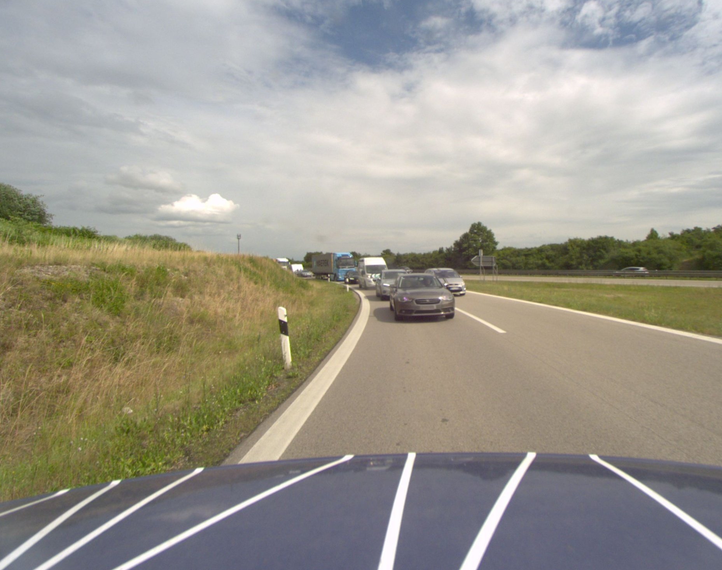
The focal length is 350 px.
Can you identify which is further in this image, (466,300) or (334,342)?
(466,300)

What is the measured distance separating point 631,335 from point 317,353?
7131 millimetres

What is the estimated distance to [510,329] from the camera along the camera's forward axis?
912 cm

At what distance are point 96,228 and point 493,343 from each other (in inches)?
1608

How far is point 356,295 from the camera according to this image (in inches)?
970

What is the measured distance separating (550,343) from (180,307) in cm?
1007

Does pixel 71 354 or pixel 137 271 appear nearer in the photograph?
pixel 71 354

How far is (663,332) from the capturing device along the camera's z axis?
757cm

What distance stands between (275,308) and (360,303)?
14.7ft

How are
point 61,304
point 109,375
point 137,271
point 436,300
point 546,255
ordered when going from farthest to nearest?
point 546,255 → point 137,271 → point 436,300 → point 61,304 → point 109,375

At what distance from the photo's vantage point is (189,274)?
1455 cm

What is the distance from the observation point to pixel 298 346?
8275mm

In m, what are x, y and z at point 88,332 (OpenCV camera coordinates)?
(-5.20, 0.91, 7.85)

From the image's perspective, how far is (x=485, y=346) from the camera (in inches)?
287

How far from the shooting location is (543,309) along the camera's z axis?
1288cm

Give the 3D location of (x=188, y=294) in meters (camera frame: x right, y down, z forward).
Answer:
(-5.26, 0.27, 12.13)

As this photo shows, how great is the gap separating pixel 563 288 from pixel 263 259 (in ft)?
86.0

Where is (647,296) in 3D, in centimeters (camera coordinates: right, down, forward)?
(1794, 75, 1963)

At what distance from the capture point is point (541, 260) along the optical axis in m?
63.5

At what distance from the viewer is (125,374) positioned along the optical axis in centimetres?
712

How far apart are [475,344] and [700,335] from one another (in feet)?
16.3

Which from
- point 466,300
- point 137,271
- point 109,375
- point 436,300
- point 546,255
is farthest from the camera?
point 546,255

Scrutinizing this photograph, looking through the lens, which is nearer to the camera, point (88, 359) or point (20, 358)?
point (20, 358)
